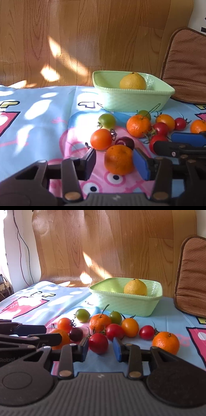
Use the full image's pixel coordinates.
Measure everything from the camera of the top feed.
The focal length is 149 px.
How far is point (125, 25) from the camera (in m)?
0.383
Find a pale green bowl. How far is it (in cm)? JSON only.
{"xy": [134, 100], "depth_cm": 28.9}
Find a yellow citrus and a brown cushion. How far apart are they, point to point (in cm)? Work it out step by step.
Yellow citrus: pixel (132, 82), depth ≈ 34.8 cm
Brown cushion: pixel (199, 67), depth ≈ 48.8 cm
Offset in the image plane ≈ 29.8 cm
Depth offset = 48.8 − 34.8 = 14.0 cm
Straight-line distance = √(offset in the image plane² + depth offset²) = √(29.8² + 14.0²) = 32.9 cm
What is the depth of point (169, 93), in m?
0.288
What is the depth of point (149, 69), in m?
0.490
